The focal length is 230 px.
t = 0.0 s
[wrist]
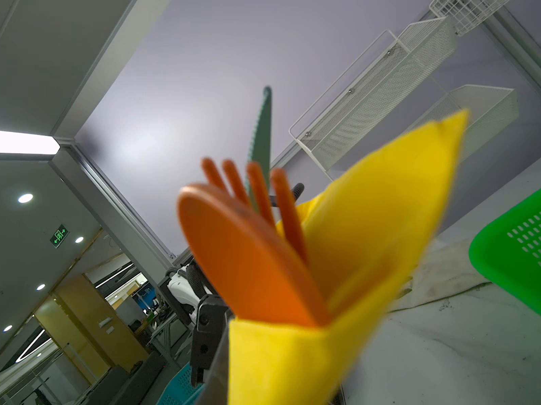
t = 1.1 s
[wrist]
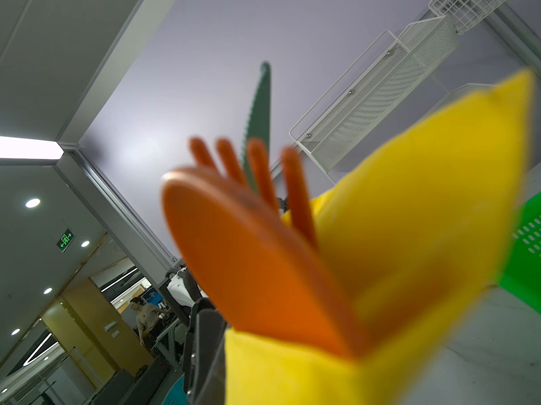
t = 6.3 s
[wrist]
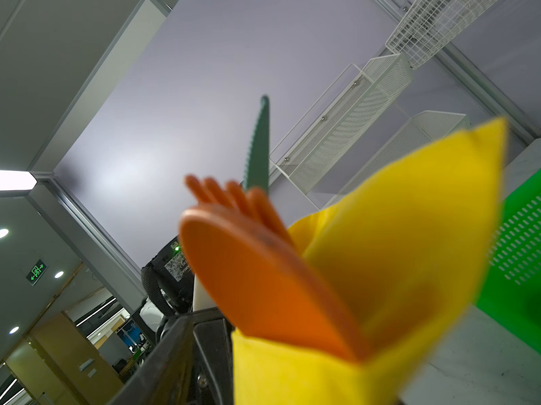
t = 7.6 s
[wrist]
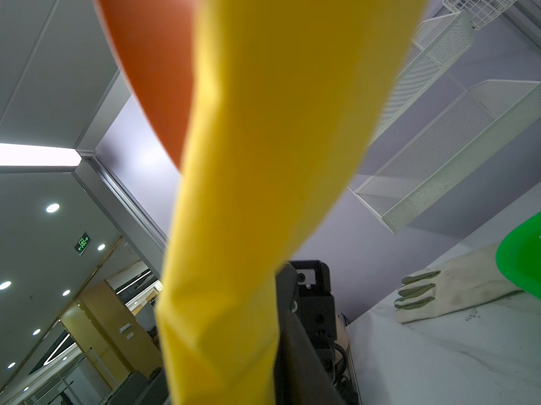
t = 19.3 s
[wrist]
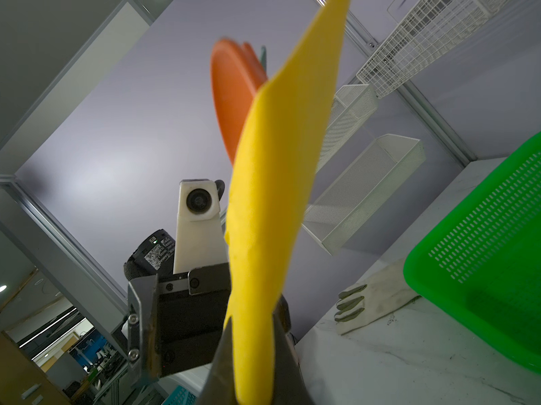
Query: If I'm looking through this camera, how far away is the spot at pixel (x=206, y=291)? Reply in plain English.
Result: I'd estimate 7.3 inches.
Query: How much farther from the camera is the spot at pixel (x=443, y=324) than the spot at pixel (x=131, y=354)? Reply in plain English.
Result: 10.7 inches more distance.
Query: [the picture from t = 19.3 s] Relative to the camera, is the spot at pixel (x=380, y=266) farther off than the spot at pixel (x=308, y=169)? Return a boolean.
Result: true
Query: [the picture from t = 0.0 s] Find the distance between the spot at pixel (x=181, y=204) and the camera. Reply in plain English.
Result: It's about 3.0 inches away.
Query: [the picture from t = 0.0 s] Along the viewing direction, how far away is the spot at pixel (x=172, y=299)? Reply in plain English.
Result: The depth is 18.8 inches.
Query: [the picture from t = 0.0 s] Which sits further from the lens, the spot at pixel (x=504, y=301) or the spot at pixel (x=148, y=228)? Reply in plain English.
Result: The spot at pixel (x=148, y=228), by depth.
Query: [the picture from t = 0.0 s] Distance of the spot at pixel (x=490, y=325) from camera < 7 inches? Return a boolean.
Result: false
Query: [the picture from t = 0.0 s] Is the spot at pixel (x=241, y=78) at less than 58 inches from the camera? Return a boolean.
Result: true
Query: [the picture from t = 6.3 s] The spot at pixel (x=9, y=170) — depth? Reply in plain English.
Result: Around 21.7 inches.
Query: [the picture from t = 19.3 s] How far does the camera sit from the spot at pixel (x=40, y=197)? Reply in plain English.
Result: That's 25.1 inches.
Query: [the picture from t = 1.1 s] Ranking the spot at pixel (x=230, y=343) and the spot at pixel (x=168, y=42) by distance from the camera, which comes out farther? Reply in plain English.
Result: It's the spot at pixel (x=168, y=42).
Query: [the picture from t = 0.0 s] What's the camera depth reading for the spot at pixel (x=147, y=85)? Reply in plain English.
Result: Maybe 25.9 inches.
